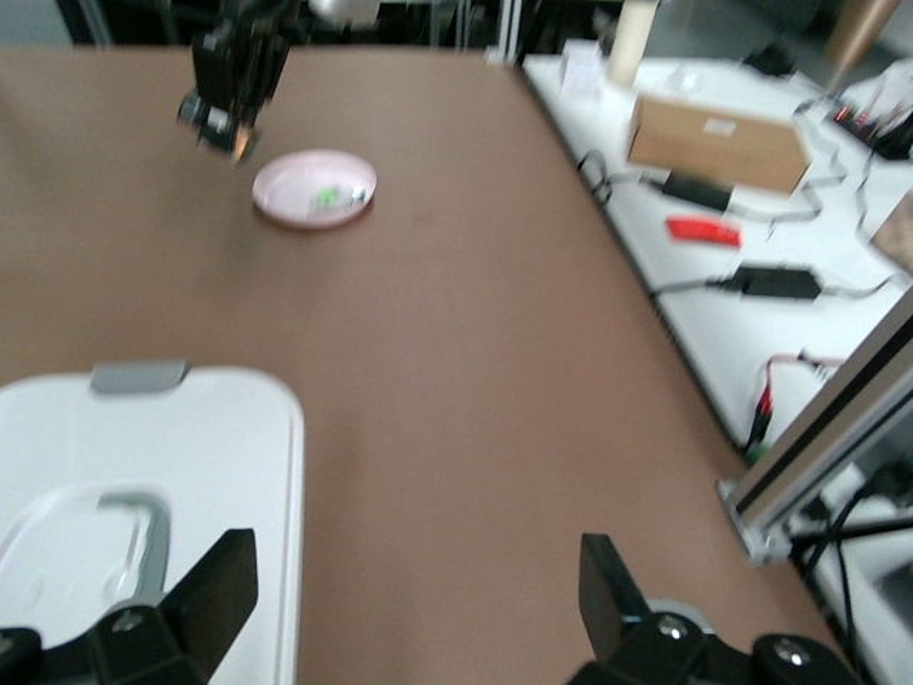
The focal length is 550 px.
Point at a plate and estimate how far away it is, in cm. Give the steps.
Pixel: (308, 189)
Opposite edges: (253, 189), (374, 189)
Span in pixels = 374 - 253 = 121 px
Actual span: about 18.1 cm
Distance from the camera = focal length * actual span / span in pixels = 550 * 18.1 / 121 = 82.3 cm
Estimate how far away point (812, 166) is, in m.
1.056
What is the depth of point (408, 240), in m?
0.800
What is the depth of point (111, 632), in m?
0.102
